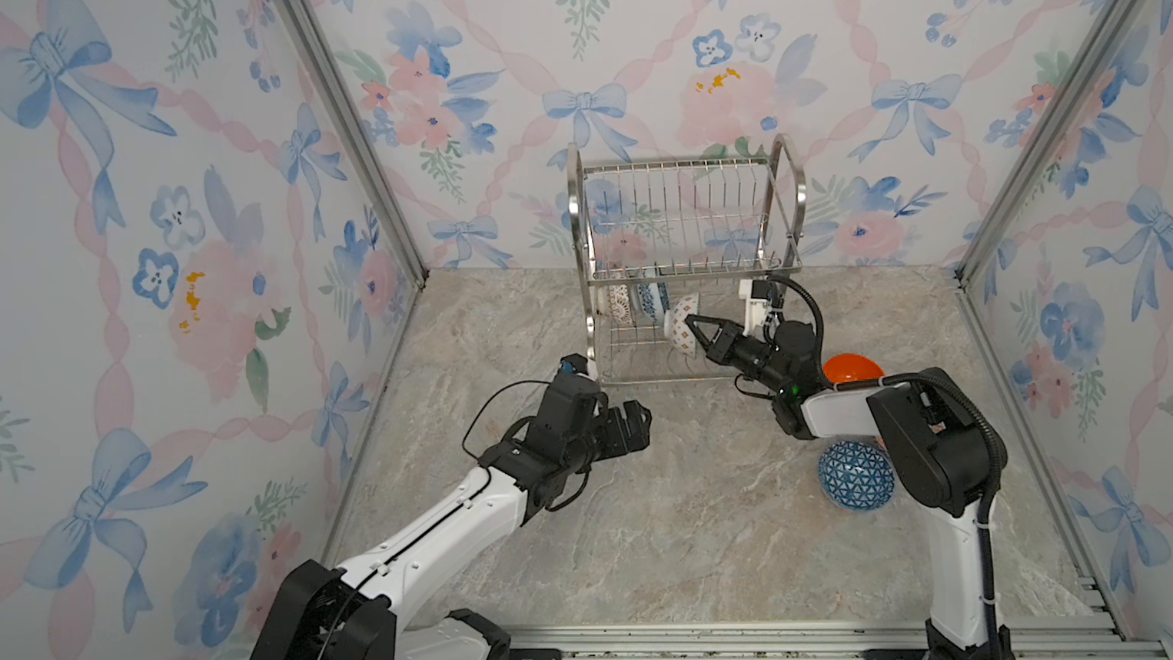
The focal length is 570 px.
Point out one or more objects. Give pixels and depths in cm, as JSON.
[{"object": "maroon white pattern bowl", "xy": [618, 297], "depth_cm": 100.3}]
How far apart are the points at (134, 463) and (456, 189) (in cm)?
68.0
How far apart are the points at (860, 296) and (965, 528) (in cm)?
67.2
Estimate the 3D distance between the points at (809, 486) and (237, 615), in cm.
81.6
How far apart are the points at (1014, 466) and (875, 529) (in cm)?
27.5
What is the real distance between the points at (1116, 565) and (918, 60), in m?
0.830
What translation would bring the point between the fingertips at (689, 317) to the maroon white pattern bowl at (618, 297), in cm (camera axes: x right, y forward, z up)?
-12.1, 5.8, 3.6
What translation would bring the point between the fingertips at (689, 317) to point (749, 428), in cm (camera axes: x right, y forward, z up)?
10.8, 5.0, -19.2
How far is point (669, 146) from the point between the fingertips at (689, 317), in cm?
32.4
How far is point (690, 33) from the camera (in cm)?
88.9
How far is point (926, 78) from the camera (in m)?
0.939
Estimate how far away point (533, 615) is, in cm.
81.1
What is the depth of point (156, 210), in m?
0.596
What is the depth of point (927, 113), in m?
0.982
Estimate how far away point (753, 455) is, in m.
0.964
